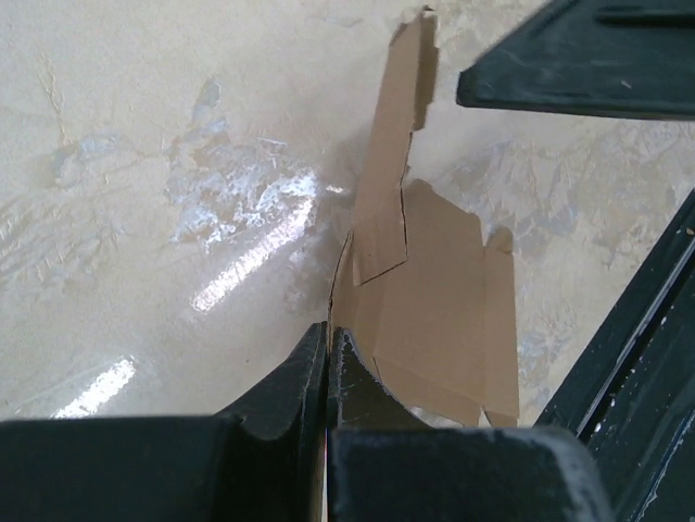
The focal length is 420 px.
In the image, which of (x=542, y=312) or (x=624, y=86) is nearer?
(x=624, y=86)

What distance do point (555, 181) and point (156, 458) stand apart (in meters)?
0.380

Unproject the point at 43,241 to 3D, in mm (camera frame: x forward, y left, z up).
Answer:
(245, 182, 13)

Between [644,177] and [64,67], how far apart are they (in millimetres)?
466

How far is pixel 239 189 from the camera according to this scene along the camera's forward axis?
0.282 metres

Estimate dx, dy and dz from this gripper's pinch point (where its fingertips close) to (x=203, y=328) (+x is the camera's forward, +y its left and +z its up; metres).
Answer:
(0.112, 0.085, -0.015)

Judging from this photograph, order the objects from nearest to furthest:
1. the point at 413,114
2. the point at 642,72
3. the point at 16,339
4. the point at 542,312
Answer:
the point at 642,72 < the point at 413,114 < the point at 16,339 < the point at 542,312

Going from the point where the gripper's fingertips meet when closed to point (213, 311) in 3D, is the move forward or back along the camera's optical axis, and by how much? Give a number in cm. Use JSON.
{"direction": "forward", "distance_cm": 11.5}

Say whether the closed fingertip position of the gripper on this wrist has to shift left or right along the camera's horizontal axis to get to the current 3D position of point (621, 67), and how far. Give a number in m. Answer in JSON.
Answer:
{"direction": "right", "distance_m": 0.079}

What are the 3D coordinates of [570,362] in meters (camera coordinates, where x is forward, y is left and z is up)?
(0.325, -0.167, -0.076)

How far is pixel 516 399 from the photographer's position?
29.8 cm

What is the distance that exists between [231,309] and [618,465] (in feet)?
0.999

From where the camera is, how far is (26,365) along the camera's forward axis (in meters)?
0.232

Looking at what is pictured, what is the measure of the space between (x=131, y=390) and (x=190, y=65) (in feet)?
0.706

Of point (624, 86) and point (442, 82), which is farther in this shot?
point (442, 82)

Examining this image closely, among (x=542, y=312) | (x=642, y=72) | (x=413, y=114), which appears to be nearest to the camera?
(x=642, y=72)

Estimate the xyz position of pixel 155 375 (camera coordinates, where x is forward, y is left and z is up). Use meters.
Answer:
(0.248, 0.117, -0.066)

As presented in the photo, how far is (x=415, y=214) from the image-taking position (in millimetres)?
301

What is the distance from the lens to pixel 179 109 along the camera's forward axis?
28.1 cm

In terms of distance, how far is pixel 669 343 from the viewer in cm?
34.9

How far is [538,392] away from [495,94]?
0.260 m

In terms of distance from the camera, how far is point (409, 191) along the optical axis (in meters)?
0.310

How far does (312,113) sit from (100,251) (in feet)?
0.550

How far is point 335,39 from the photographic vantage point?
0.323 meters

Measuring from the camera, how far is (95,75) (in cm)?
27.1

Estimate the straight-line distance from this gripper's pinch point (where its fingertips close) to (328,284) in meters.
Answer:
0.138

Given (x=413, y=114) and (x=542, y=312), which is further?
(x=542, y=312)
